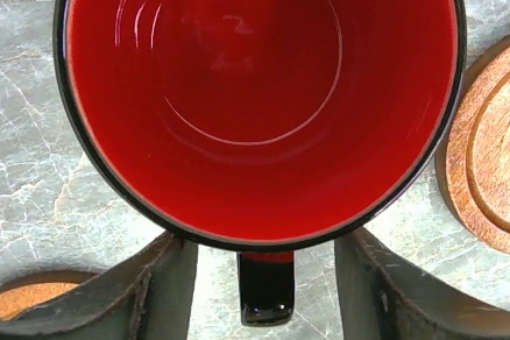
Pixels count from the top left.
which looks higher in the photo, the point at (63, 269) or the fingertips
the fingertips

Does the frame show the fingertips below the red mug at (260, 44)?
yes

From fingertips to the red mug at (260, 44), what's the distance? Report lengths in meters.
0.060 meters

